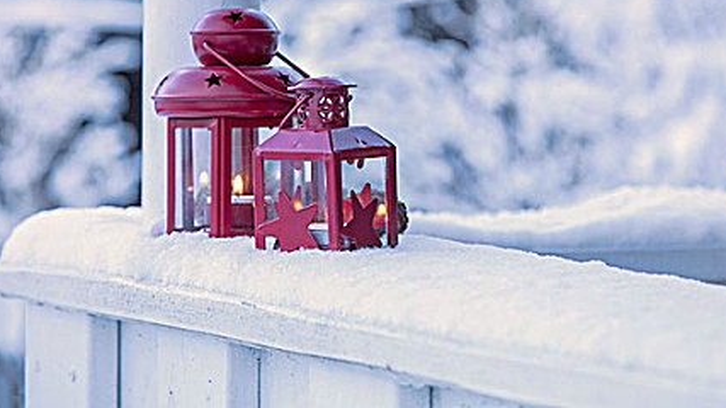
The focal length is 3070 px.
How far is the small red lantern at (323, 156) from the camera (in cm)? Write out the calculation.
Opposite edges: (326, 76), (326, 249)
True size ≈ 15.7 cm
Size in the image = 249 − 76 = 173 px
Depth = focal length × true size / size in the image = 3070 × 15.7 / 173 = 278.6 cm
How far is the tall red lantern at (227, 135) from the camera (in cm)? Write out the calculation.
Opposite edges: (224, 8), (224, 237)
True size ≈ 21.5 cm
Size in the image = 237 − 8 = 229 px
Depth = focal length × true size / size in the image = 3070 × 21.5 / 229 = 288.2 cm
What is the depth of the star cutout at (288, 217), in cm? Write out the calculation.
Opposite edges: (256, 238), (314, 238)
True size ≈ 5.3 cm
Size in the image = 314 − 256 = 58 px
Depth = focal length × true size / size in the image = 3070 × 5.3 / 58 = 280.5 cm
